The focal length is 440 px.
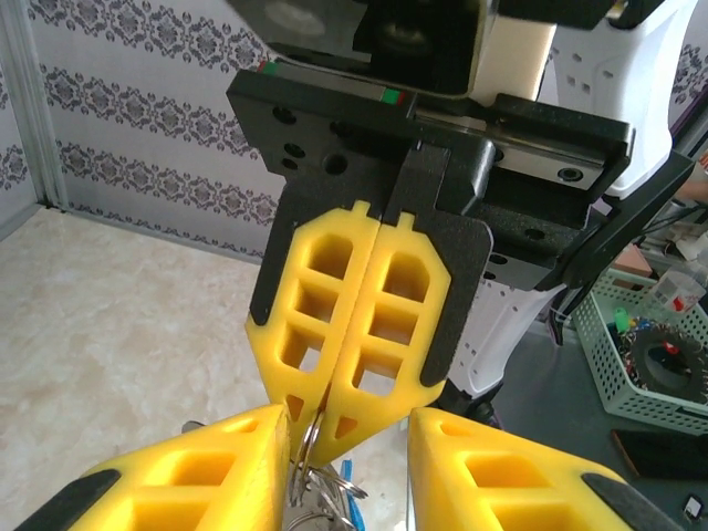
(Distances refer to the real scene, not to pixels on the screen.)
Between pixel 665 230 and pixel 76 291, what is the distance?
1451 millimetres

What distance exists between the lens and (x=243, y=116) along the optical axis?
126 mm

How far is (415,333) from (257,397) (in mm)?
551

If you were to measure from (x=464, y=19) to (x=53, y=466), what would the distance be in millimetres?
601

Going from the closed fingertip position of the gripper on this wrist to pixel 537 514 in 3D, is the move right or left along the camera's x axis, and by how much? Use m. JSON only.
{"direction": "right", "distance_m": 0.026}

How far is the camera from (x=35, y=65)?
27.61 inches

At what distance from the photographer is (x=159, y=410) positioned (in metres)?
0.561

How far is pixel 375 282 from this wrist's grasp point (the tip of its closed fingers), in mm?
34

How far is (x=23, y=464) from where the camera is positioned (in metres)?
0.480

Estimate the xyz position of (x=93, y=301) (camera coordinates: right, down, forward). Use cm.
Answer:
(-39.1, 5.0, 66.6)

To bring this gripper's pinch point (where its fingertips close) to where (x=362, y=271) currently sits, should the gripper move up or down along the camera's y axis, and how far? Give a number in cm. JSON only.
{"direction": "up", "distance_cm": 3.4}

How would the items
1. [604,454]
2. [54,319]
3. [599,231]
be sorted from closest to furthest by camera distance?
[599,231] < [54,319] < [604,454]

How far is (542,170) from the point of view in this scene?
0.380 ft

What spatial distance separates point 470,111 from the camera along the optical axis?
0.116 m

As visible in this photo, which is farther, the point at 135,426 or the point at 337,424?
the point at 135,426

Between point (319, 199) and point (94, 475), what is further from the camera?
point (319, 199)

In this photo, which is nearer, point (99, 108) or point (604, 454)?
point (604, 454)

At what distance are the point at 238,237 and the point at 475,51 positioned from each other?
828mm

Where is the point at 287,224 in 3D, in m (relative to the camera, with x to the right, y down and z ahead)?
(-0.015, -0.011, 0.110)

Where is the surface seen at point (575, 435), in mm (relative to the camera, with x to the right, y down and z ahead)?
(363, 263, 683)

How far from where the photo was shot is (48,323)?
618 millimetres

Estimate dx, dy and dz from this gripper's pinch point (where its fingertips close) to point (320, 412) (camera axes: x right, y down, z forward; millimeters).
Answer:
(-7, 1, 14)

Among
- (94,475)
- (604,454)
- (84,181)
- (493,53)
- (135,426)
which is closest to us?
(94,475)

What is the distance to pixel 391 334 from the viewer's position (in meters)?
0.115

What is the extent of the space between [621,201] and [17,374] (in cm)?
69.9

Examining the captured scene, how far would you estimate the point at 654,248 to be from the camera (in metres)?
1.222

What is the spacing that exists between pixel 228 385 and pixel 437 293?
566mm
